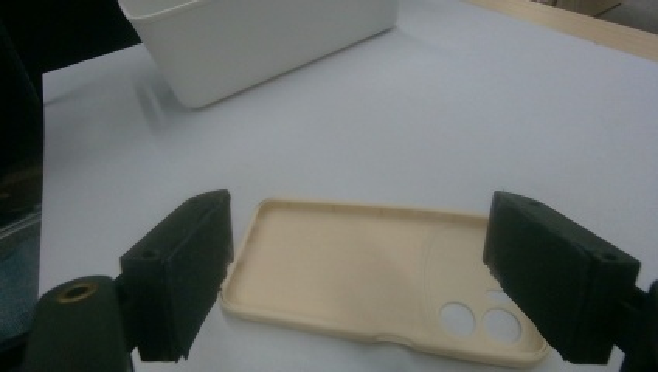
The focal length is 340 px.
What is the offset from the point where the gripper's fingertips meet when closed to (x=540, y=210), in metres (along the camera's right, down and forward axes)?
(0.044, 0.000, -0.028)

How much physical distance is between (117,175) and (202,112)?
96 mm

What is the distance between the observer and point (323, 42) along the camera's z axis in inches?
14.00

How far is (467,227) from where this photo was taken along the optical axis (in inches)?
8.13

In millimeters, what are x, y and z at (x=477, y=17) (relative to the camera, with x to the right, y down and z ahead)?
(172, -195, 388)

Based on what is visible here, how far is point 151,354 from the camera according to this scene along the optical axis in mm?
68

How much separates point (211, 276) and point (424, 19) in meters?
0.414

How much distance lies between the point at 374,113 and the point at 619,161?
6.97 inches

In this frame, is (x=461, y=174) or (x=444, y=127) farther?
(x=444, y=127)

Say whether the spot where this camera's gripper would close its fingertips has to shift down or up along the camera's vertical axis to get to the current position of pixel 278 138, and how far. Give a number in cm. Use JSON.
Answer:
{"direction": "up", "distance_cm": 4.7}

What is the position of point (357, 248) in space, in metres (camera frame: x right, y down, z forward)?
(0.018, 0.039, 0.207)

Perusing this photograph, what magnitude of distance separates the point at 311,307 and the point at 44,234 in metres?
0.213

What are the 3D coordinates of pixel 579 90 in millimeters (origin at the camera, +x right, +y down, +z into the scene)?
(210, -80, 280)

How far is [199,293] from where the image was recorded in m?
0.076

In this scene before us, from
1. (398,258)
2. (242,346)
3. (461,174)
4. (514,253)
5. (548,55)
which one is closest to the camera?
(514,253)

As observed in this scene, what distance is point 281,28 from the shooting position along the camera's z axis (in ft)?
1.058

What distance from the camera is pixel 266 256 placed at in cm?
21.1

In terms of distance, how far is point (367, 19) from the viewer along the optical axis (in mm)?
365

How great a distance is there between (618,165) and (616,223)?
0.052 metres

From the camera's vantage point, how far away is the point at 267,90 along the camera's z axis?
1.119 ft

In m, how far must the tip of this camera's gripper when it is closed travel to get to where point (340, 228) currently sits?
0.108

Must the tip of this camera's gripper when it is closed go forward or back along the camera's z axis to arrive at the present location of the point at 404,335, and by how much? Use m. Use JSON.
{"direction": "forward", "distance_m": 0.057}

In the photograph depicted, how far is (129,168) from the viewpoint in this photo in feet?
0.944

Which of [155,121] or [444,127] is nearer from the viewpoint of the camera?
[444,127]

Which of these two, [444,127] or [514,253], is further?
[444,127]

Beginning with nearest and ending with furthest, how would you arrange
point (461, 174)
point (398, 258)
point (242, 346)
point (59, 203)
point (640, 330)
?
1. point (640, 330)
2. point (242, 346)
3. point (398, 258)
4. point (461, 174)
5. point (59, 203)

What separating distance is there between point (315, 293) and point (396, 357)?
5.4 centimetres
